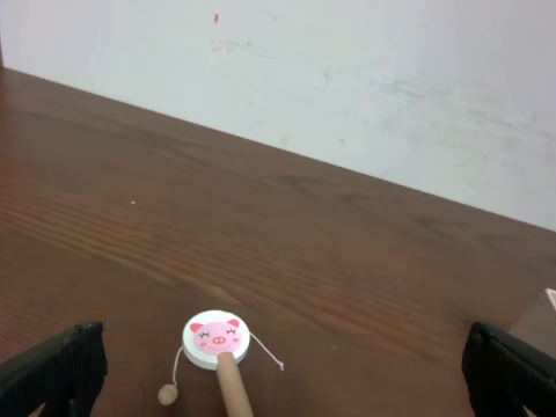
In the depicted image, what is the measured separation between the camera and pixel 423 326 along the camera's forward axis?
0.356 meters

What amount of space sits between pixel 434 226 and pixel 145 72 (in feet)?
1.631

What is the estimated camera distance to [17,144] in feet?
1.459

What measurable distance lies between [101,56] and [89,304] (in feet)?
1.507

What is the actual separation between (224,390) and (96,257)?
16.7 centimetres

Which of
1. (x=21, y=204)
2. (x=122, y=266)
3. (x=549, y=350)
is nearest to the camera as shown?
(x=549, y=350)

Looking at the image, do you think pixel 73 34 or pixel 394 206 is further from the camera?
pixel 73 34

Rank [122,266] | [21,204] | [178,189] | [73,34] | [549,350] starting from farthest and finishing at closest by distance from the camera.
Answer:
[73,34], [178,189], [21,204], [122,266], [549,350]

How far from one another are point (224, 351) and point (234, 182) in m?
0.263

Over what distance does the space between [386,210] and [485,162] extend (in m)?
0.184

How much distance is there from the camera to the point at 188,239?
1.239 ft

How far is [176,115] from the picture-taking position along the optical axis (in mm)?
620

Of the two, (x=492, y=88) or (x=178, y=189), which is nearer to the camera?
(x=178, y=189)

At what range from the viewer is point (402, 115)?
556 mm

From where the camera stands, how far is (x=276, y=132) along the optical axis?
605 mm

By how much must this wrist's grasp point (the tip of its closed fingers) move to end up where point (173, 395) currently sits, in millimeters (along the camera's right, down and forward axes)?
(-66, 85, 143)

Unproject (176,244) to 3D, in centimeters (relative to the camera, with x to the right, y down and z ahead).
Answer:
(-9.9, 3.6, 36.7)

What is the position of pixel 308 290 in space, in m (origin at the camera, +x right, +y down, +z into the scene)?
(0.029, 0.078, 0.359)

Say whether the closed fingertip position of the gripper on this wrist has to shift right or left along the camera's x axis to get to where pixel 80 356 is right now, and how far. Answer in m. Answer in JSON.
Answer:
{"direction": "left", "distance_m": 0.045}

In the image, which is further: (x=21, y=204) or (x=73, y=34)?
(x=73, y=34)

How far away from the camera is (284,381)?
274 mm

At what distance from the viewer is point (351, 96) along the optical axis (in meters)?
0.556

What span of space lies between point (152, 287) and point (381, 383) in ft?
0.660

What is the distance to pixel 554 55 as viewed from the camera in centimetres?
48.6

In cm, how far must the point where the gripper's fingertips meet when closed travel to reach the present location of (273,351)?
21.2

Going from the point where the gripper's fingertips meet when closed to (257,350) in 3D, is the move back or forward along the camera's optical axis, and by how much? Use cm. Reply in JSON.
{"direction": "forward", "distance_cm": 19.5}

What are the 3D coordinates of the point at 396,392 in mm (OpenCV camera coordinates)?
(92, 142, 289)
